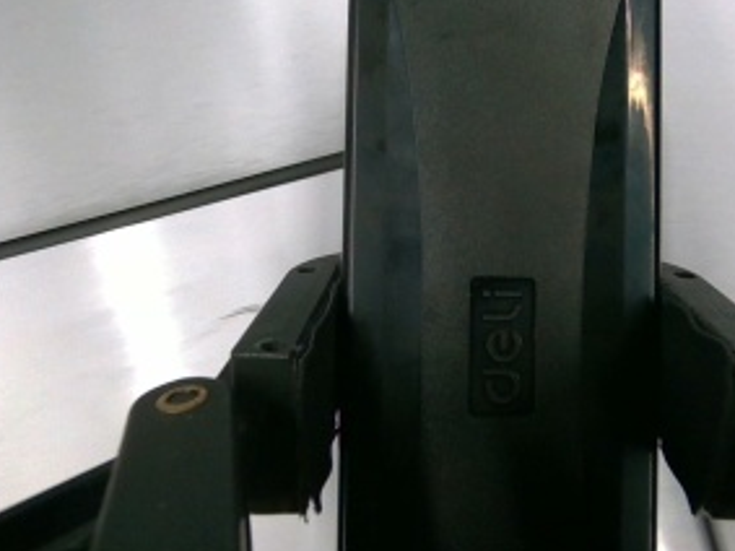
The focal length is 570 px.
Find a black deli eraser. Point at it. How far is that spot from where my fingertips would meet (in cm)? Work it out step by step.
Where the fingertips would meet: pixel (474, 287), depth ≈ 11.2 cm
Black deli eraser: pixel (502, 266), depth ≈ 7.8 cm
Ahead = object depth - fingertip depth = 7.8 - 11.2 = -3.4 cm
Right of the fingertips ≈ 0.1 cm
Down from the fingertips ≈ -0.5 cm
Distance = sqrt(ahead^2 + right^2 + down^2) = sqrt((-3.4)^2 + 0.1^2 + (-0.5)^2) = 3.4 cm
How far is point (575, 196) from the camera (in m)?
0.078
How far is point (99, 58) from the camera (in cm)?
11.5
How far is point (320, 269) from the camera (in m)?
0.089
